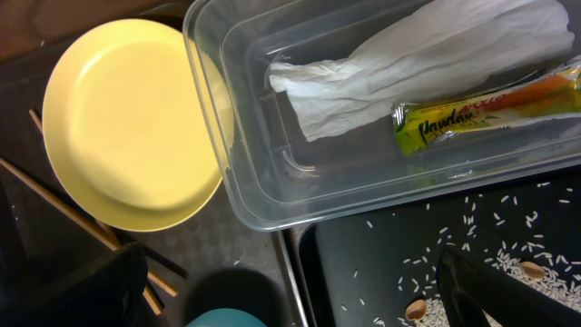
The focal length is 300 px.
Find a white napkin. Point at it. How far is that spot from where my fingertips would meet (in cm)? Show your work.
Where the fingertips would meet: at (287, 270), depth: about 9.5 cm
White napkin: at (465, 39), depth: about 20.9 cm
Forward = object depth - fingertip depth = 20.9 - 9.5 = 11.4 cm
Right of the fingertips: about 12.7 cm
Down from the fingertips: about -12.3 cm
Total distance = sqrt(forward^2 + right^2 + down^2) = sqrt(11.4^2 + 12.7^2 + (-12.3)^2) = 21.0 cm
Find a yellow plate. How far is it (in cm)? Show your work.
Pixel: (130, 150)
Edge pixels: (96, 28), (152, 230)
Span in the image = sqrt((152 - 96)^2 + (230 - 28)^2) = 210 px
Physical span: about 18.5 cm
Depth = focal length * physical span / span in the image = 300 * 18.5 / 210 = 26.4 cm
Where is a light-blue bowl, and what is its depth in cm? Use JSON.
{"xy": [219, 313], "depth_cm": 27.3}
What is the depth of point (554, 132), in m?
0.22
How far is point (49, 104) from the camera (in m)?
0.27
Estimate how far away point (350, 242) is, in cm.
25.8
